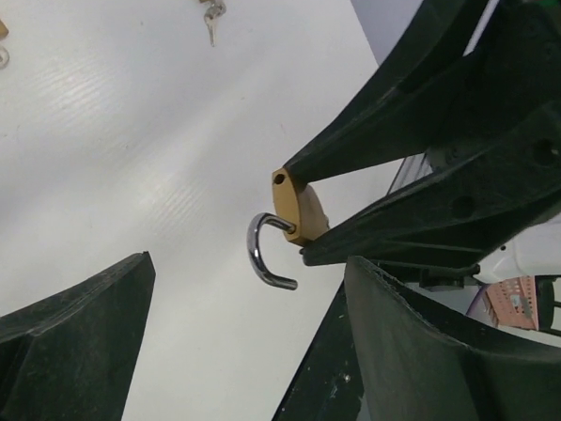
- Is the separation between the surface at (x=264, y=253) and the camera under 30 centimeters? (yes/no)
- No.
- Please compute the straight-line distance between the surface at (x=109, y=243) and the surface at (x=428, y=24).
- 26.3 centimeters.
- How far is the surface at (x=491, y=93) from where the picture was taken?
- 15.8 centimeters.
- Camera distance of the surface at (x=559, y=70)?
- 12.5 centimeters.
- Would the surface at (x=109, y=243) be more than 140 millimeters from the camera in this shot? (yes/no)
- Yes.
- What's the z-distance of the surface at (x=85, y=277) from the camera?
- 29.3 centimeters.
